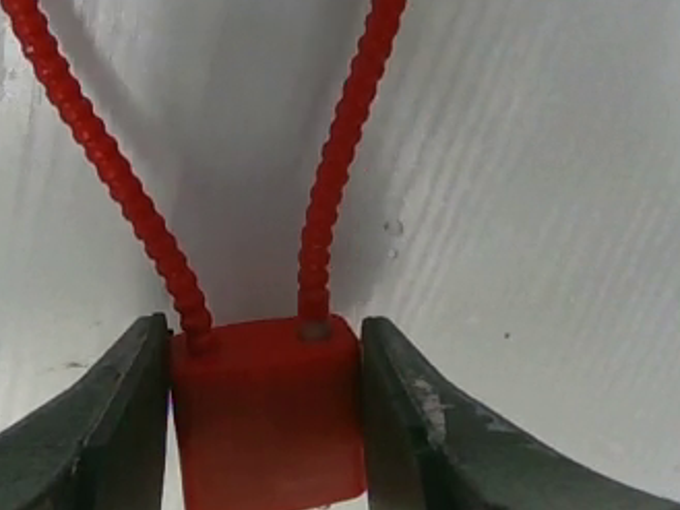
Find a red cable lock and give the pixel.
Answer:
(265, 430)

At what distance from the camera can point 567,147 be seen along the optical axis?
0.486 feet

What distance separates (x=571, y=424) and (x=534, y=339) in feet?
0.081

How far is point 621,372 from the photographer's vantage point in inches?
6.83

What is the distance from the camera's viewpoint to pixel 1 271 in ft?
0.478

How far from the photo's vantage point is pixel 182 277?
0.137 meters

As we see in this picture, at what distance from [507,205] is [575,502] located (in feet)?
0.286

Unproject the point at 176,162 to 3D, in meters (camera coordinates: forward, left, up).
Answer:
(0.140, 0.029, 0.016)

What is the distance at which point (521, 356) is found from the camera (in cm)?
16.9

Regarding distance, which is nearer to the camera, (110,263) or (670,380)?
(110,263)

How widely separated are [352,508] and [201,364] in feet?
0.217

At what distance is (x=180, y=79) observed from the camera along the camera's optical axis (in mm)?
134

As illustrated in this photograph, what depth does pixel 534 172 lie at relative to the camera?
150mm

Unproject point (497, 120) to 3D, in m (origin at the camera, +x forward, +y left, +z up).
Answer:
(0.144, -0.027, 0.024)

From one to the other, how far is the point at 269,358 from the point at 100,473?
5.7 centimetres

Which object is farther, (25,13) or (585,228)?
(585,228)

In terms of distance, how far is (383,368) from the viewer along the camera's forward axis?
0.388 ft

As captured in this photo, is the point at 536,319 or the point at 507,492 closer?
the point at 507,492
